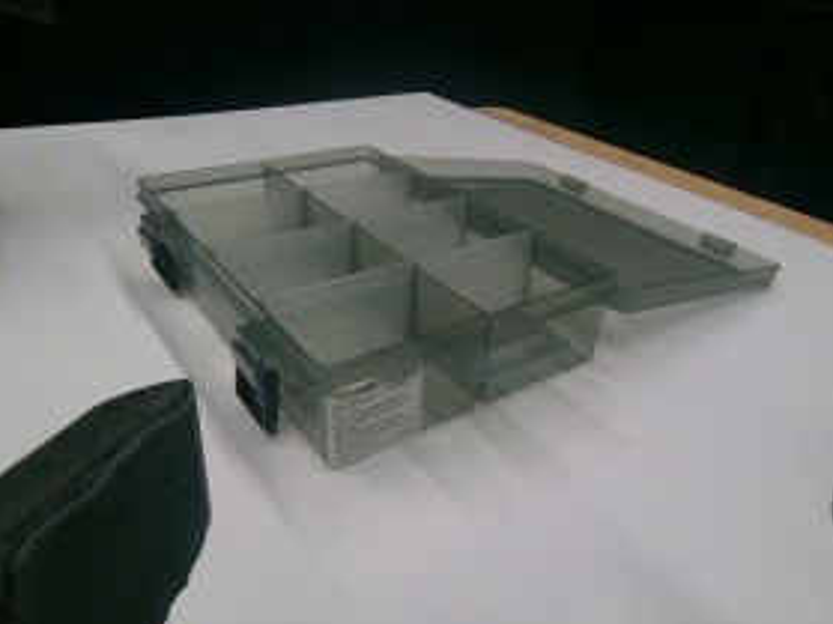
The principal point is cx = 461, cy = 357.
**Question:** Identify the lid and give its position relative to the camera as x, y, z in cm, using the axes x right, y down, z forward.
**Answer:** (11.8, -5.1, 35.6)

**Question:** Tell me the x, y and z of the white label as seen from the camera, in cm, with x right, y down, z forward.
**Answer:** (-2.9, 1.8, 20.8)

